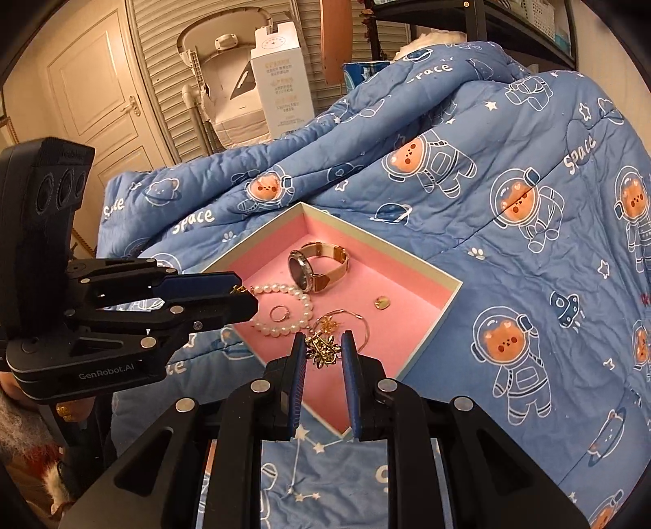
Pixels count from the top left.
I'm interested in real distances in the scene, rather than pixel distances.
- What's the as-the-crow-flies distance from pixel (143,388) to pixel (176,304)? Tell me briefly.
- About 173 millimeters apart.
- How far away does pixel (180,171) sit from the point where this was shot? Tell me briefly.
- 300 millimeters.
- Pixel (501,417) from pixel (180,171), distance? Tell me briefly.
- approx 472 millimeters
- What's the length of the vector from pixel (197,345) to pixel (403,79)? Tell me briefly.
- Close to 469 millimeters.
- Which is closer: pixel (176,304), pixel (197,345)? Tell me briefly.
- Pixel (176,304).
